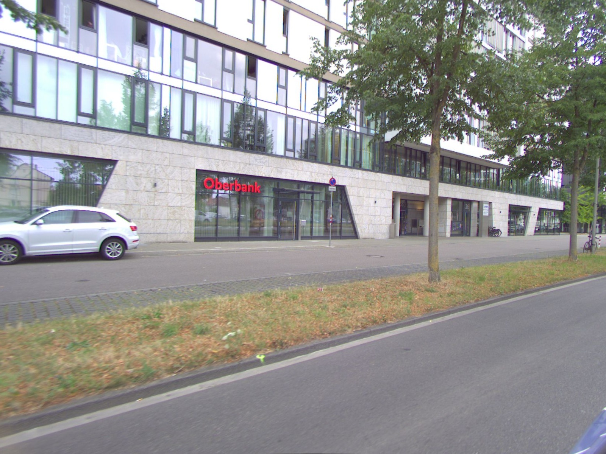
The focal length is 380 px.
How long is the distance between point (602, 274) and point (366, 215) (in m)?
15.5

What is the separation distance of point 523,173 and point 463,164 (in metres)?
23.1

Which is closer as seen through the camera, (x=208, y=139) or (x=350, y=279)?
(x=350, y=279)

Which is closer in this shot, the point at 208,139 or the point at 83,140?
the point at 83,140

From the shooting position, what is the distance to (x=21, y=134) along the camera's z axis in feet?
47.0

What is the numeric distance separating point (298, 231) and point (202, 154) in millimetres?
7180

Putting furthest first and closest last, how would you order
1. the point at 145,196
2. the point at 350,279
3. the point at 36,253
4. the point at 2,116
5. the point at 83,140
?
1. the point at 145,196
2. the point at 83,140
3. the point at 2,116
4. the point at 36,253
5. the point at 350,279

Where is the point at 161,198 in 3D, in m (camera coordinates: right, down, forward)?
(-6.50, -1.25, 17.53)

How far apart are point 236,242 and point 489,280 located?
13.0 metres

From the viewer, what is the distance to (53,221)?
12.3 m

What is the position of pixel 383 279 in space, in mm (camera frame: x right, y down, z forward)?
(1863, 1181, 8697)

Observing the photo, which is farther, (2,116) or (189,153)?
(189,153)

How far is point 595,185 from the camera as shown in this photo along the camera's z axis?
22194 mm

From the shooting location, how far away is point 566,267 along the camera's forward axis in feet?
38.6

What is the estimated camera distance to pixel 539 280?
357 inches

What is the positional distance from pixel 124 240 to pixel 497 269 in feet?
38.0

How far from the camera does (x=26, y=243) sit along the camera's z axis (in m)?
10.7

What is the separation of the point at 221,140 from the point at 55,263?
1046cm

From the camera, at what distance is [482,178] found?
36.3m

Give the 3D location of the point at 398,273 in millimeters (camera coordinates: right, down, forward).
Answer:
(2525, 1182, 9878)

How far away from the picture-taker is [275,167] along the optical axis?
21.3 m

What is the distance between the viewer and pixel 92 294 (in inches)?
285

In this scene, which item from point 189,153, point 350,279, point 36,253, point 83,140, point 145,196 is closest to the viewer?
point 350,279
